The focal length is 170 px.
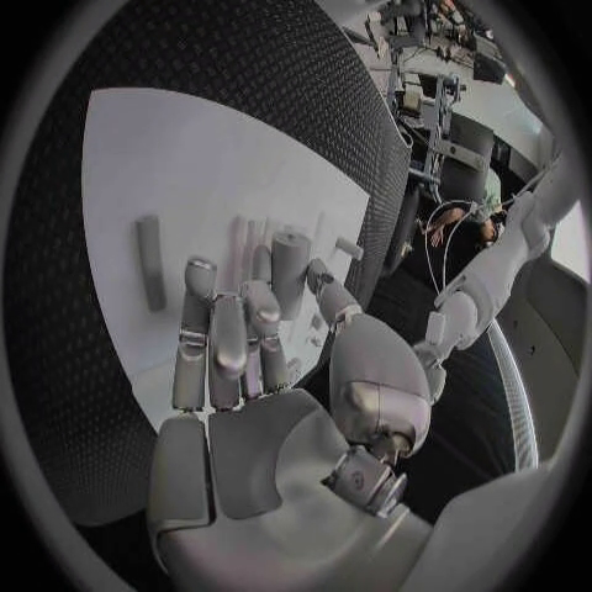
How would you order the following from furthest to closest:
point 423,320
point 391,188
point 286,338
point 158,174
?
point 423,320
point 391,188
point 286,338
point 158,174

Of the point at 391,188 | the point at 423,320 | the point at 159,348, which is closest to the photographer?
the point at 159,348

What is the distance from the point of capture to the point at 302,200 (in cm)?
16.6

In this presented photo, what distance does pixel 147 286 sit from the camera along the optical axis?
0.274ft

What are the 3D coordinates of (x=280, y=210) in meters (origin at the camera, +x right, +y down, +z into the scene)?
(-0.010, -0.066, 0.153)

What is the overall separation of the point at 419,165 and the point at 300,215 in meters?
1.298

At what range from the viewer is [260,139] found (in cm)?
10.8

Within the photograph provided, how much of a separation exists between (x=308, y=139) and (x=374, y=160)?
0.623ft

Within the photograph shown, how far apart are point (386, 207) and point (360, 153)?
0.248 m

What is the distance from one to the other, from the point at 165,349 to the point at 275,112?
0.627 ft

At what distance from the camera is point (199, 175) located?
0.091 metres

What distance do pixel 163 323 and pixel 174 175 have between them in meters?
0.090

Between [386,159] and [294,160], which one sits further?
[386,159]

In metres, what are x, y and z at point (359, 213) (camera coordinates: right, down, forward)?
(0.124, -0.118, 0.272)

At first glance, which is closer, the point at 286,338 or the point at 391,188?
the point at 286,338

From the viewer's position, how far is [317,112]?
135mm

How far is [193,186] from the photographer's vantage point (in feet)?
0.298

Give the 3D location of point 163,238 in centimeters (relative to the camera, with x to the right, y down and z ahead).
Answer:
(-8.6, -3.1, 9.0)

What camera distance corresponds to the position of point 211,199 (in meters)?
0.104

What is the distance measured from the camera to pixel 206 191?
0.099 m

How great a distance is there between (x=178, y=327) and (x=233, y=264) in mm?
67

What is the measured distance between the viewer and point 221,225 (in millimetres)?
118

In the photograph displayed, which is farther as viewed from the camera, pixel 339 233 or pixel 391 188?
pixel 391 188
